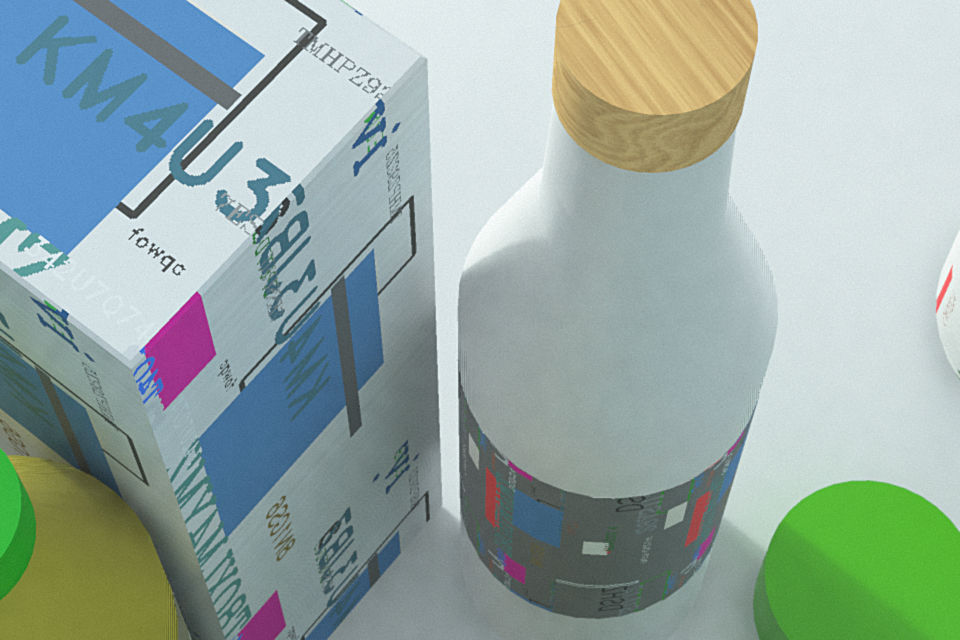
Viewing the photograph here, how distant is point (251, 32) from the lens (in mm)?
346

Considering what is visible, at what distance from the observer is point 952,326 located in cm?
53.1

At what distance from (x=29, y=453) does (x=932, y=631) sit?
0.209m

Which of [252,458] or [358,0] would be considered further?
[358,0]

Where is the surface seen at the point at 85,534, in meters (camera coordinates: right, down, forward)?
(-0.069, 0.037, 0.373)

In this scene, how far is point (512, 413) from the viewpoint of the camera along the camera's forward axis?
38.9 cm

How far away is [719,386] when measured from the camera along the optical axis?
38.3 centimetres

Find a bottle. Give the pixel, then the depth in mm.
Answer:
(614, 333), 365 mm

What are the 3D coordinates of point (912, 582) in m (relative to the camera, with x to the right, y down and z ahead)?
(0.101, 0.061, 0.496)

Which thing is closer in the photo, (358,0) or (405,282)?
(405,282)

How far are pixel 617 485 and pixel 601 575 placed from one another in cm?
5.2

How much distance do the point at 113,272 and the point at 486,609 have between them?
20.4 cm

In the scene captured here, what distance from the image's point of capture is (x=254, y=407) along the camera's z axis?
375 millimetres

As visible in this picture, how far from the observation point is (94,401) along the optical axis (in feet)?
1.163

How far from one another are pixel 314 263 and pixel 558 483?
76 mm

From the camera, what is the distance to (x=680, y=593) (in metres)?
0.483

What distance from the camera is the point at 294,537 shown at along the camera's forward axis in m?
0.441

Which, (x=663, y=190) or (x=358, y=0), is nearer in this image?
(x=663, y=190)
